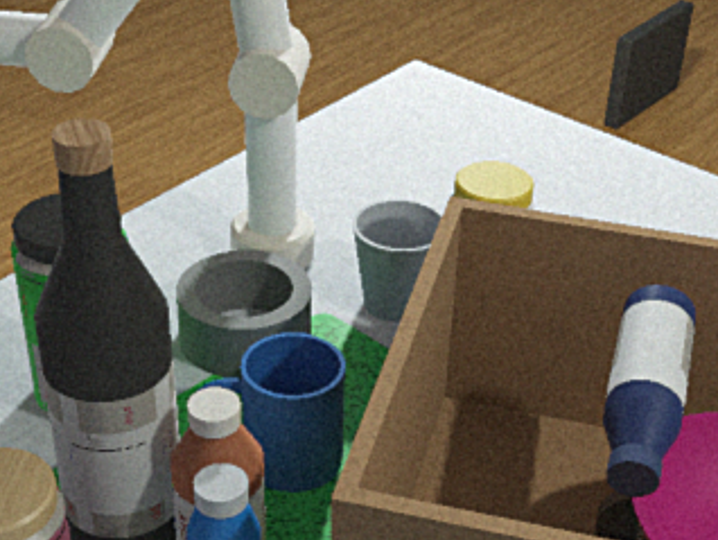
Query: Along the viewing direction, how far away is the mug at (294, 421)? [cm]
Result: 84.4 cm.
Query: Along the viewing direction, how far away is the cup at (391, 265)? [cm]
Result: 100.2 cm.
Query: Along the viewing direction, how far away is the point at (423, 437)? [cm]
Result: 87.8 cm.
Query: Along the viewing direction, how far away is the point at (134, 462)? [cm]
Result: 75.6 cm.
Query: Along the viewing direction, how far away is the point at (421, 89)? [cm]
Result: 138.3 cm.
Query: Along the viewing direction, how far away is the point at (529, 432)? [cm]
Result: 93.4 cm.
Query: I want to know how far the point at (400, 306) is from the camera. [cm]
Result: 103.2 cm.
